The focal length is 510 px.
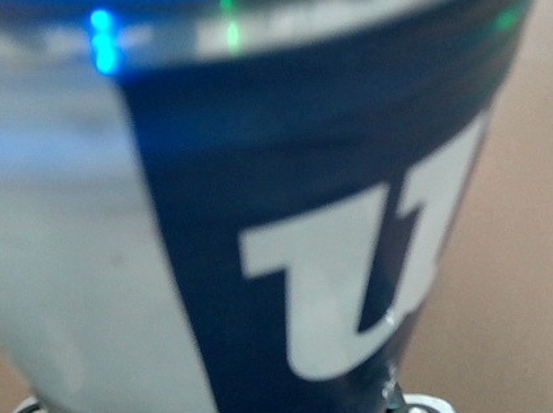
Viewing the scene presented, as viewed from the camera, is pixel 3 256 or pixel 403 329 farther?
pixel 403 329

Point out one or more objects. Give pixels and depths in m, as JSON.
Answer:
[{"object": "can", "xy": [247, 196], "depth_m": 0.077}]

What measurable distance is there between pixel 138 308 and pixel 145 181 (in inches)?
0.75

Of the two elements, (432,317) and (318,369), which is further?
(432,317)

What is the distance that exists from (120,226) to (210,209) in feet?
0.044

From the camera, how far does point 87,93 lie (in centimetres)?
7.8

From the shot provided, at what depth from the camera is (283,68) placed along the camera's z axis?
8.4 cm

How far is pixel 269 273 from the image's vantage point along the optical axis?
79mm

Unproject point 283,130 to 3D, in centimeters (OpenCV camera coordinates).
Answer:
(0.1, -1.2, 8.1)

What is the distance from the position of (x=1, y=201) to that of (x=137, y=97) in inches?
1.04

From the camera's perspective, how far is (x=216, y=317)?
7.7 centimetres

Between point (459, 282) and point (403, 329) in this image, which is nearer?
point (403, 329)

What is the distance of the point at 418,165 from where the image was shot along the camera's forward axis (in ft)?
0.589

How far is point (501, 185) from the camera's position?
31.1 cm

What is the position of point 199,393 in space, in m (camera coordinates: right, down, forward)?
(-0.012, 0.029, 0.081)

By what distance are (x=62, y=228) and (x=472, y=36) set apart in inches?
8.34

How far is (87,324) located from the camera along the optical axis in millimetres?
79

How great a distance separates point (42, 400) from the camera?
9.3cm
